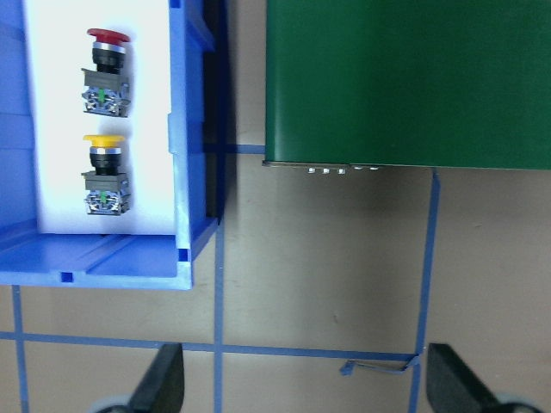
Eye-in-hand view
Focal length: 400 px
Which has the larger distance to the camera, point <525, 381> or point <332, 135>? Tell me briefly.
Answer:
It would be point <525, 381>.
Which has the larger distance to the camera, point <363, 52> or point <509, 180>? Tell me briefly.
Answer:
It would be point <509, 180>.
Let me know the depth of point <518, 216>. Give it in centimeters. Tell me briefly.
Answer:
Estimated at 45.1 centimetres.
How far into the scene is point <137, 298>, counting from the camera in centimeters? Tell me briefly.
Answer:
It's about 47.0 centimetres away.
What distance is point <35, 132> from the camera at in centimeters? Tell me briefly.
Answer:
It's about 41.0 centimetres away.
